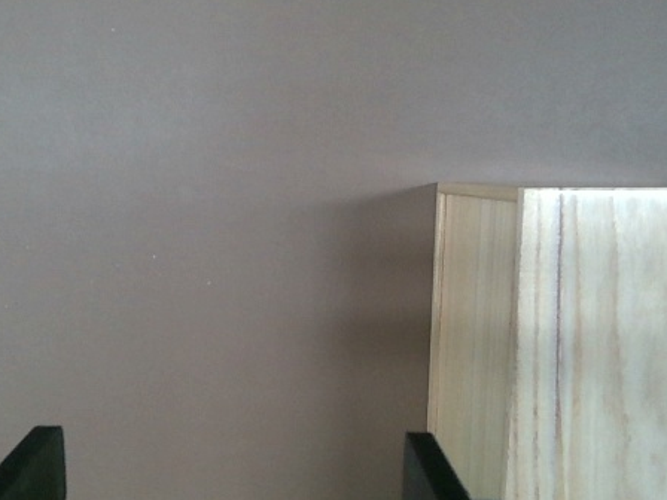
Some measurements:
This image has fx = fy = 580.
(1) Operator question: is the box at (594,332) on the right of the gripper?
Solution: yes
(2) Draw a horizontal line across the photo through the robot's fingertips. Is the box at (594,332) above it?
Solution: yes
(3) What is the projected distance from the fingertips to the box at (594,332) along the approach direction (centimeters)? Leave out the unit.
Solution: 26.7
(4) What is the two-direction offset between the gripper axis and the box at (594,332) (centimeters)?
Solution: 25.4 to the right, 2.5 down
